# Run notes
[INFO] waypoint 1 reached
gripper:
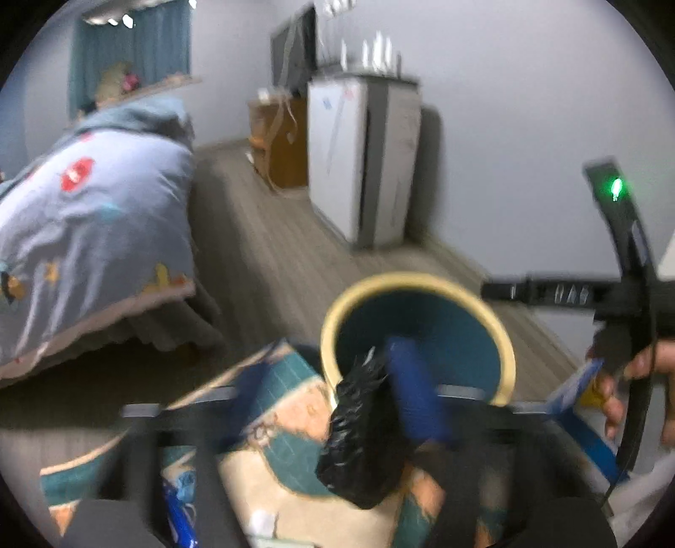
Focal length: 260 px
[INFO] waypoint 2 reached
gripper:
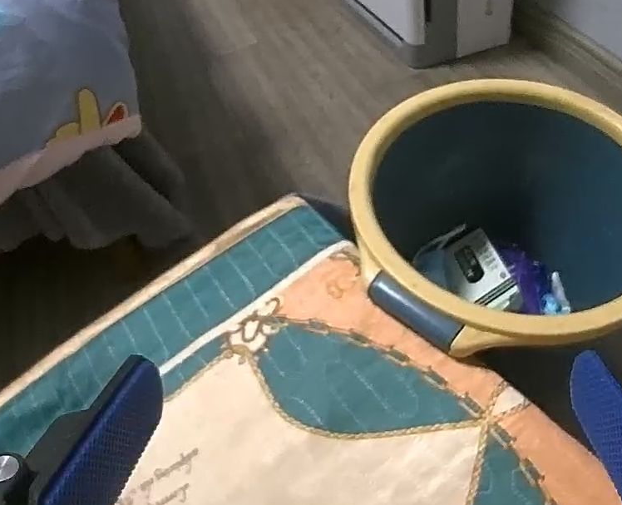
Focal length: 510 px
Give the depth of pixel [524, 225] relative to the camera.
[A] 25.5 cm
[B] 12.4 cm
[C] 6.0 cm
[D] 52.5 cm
[D]

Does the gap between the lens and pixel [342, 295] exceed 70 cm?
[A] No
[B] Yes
[A]

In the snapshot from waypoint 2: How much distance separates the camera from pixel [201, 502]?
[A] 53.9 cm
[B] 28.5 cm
[B]

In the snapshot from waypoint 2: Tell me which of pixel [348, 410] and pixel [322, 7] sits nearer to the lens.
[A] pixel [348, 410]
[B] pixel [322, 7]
[A]

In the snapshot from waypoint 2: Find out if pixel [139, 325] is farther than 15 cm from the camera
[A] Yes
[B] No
[A]

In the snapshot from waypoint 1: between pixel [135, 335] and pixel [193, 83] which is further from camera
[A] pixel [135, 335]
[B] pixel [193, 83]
[B]

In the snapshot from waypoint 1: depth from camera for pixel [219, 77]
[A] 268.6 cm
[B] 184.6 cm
[B]

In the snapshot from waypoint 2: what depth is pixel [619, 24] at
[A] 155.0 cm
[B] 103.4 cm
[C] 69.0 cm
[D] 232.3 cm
[C]

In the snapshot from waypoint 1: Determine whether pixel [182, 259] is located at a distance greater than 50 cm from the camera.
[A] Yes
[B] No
[B]

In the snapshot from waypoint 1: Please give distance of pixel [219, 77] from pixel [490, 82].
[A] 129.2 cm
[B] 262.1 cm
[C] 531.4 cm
[B]

